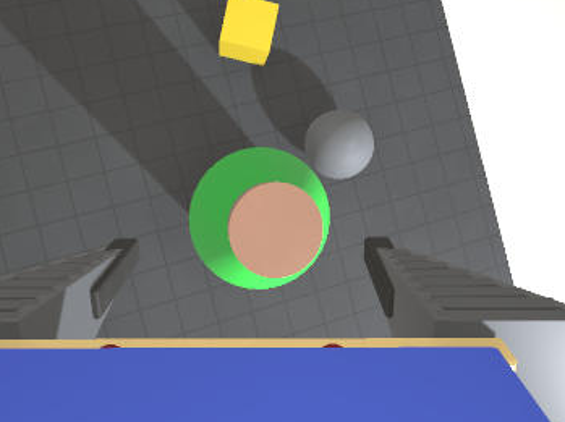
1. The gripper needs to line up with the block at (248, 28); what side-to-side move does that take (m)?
Looks like 0.012 m left.
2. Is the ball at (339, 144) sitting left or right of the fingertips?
It's right for the ball at (339, 144).
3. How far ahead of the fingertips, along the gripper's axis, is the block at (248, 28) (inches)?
Around 5.7 in forward.
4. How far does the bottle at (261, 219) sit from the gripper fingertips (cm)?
Around 1.2 cm, I'd say.
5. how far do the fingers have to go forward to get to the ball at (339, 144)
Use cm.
The ball at (339, 144) is 12.2 cm ahead.
